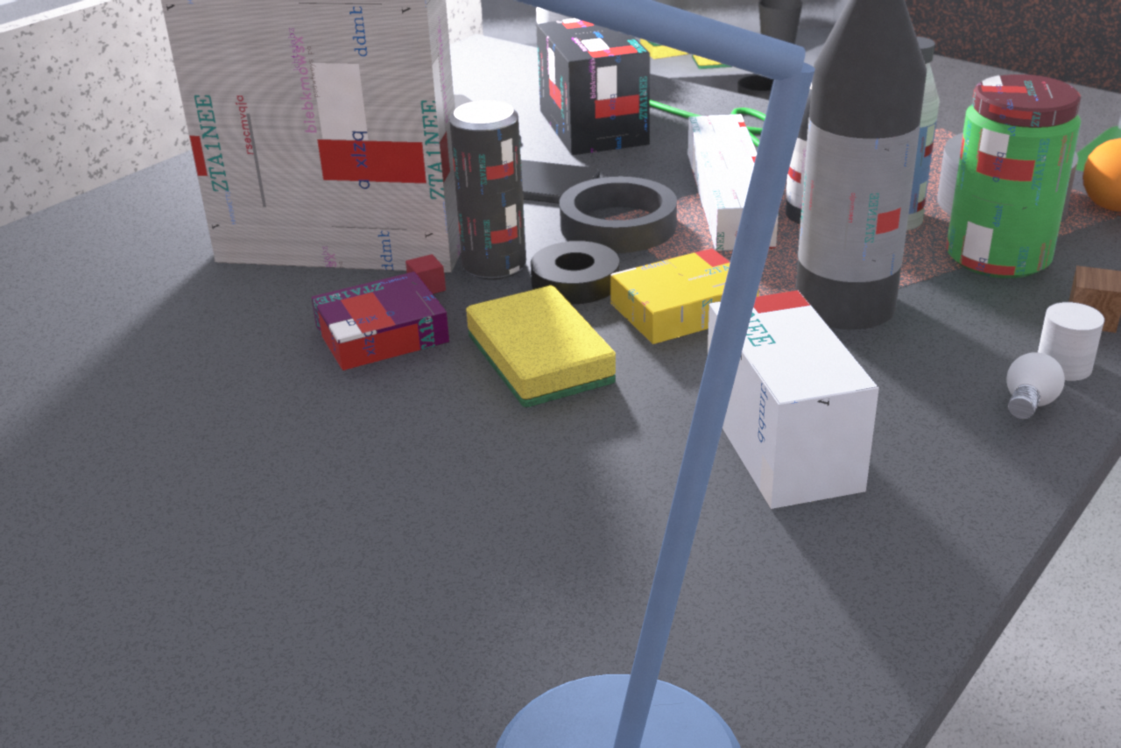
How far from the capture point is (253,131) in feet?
3.19

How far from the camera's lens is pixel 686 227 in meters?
1.07

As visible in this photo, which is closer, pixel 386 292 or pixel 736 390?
pixel 736 390

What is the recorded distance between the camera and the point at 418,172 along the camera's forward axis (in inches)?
38.15

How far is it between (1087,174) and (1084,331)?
28.2cm

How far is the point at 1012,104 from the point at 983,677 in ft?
3.95

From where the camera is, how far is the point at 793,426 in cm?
71.8

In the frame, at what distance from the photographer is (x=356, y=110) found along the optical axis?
37.35 inches

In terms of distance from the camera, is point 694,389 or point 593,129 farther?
point 593,129

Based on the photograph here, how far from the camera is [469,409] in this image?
33.42 inches

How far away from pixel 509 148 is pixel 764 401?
0.33 meters

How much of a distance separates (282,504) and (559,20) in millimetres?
732

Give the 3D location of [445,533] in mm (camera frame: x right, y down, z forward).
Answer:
(-69, 95, 740)

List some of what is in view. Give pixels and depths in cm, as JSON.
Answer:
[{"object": "jar", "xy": [1013, 174], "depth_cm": 92.4}, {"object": "box", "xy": [380, 320], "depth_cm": 90.0}]

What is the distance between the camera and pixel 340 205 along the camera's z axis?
1.00 meters

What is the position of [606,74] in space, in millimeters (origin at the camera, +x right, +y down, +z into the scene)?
(43, -283, 1174)

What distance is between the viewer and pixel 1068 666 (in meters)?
1.88

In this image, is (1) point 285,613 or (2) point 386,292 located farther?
(2) point 386,292
